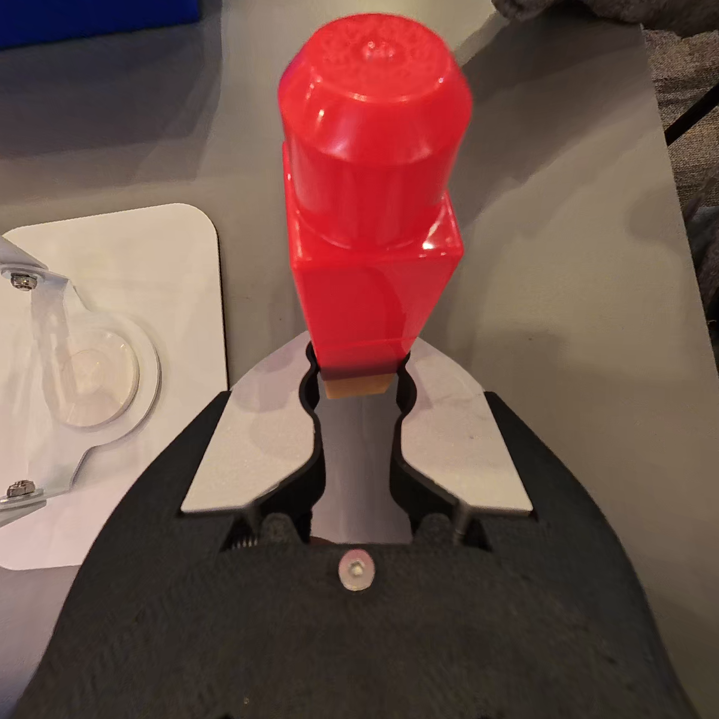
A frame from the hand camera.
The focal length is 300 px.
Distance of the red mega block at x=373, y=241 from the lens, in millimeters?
51 mm
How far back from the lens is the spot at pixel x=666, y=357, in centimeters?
17.8 cm
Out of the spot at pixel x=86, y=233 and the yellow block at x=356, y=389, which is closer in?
the yellow block at x=356, y=389
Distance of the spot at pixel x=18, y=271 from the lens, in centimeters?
18.0 cm
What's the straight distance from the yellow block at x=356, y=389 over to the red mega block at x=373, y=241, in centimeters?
9.1 cm
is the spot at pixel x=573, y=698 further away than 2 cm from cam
yep
